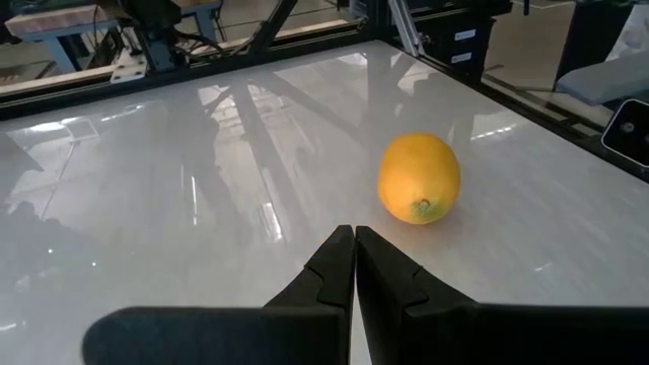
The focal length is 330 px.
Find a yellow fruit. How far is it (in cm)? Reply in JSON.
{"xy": [420, 167], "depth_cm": 20.7}
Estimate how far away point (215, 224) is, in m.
0.255
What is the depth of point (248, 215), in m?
0.260
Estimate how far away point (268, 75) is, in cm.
48.4
